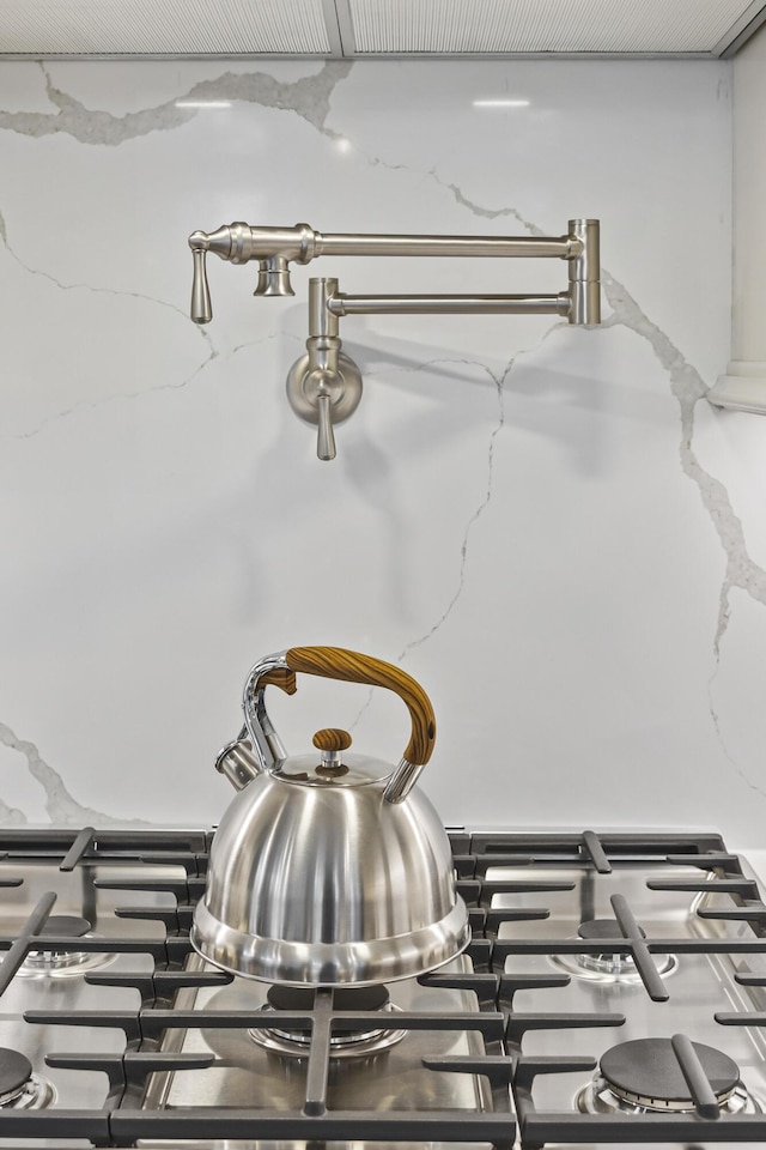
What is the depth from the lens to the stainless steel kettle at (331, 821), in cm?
93.5
